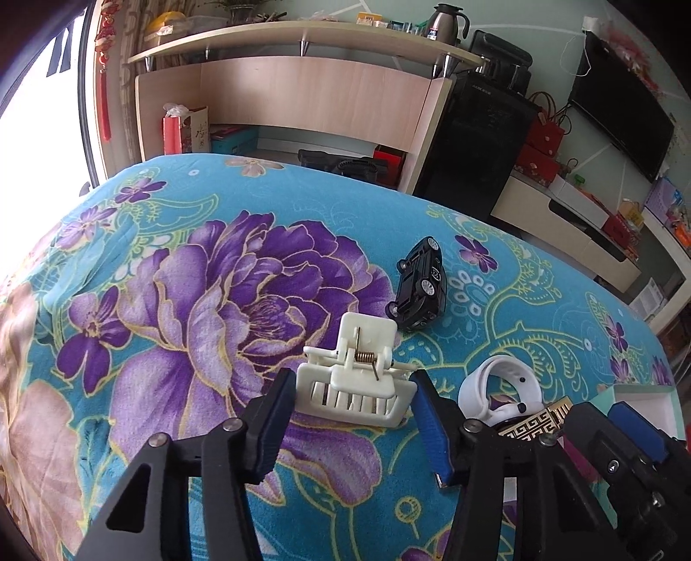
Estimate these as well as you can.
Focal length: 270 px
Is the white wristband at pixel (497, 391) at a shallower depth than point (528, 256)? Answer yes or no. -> yes
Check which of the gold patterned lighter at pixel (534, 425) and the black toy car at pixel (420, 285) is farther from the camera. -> the black toy car
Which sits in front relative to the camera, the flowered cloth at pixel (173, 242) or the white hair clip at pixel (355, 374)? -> the white hair clip
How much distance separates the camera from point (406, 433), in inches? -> roughly 4.8in
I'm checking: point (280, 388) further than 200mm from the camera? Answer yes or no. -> no
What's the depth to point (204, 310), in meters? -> roughly 0.142m
